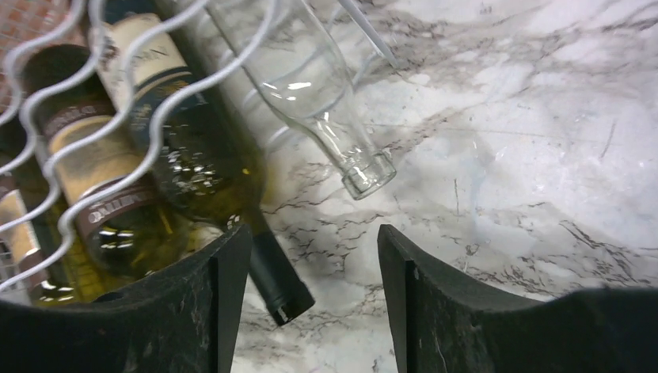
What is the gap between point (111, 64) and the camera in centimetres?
22.9

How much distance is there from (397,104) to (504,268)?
0.404 ft

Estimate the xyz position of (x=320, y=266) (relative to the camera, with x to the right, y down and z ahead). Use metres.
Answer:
(-0.006, 0.060, 0.256)

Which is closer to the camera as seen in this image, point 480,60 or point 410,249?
point 410,249

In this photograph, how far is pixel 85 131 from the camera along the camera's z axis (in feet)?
0.850

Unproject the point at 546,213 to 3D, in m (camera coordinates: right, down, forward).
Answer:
(0.125, 0.015, 0.196)

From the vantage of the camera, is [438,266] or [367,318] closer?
[438,266]

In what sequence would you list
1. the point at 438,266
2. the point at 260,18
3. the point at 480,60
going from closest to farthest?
the point at 438,266 < the point at 480,60 < the point at 260,18

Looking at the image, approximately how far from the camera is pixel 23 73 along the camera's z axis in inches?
11.43

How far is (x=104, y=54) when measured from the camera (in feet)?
0.759

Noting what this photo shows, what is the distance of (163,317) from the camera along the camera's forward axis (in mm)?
69

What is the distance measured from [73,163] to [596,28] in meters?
0.352

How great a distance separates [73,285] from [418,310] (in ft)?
0.999

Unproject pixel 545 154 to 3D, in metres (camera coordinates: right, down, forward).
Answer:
(0.125, -0.018, 0.197)

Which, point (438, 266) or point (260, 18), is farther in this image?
point (260, 18)

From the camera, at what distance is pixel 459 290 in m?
0.078

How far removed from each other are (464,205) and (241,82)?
20.0 cm

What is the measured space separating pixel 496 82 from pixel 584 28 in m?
0.051

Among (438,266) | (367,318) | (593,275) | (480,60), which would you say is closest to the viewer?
(438,266)

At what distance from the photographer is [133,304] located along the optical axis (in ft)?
0.220

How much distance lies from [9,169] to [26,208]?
0.136ft

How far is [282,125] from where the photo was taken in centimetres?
27.1

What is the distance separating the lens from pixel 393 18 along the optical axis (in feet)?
0.770
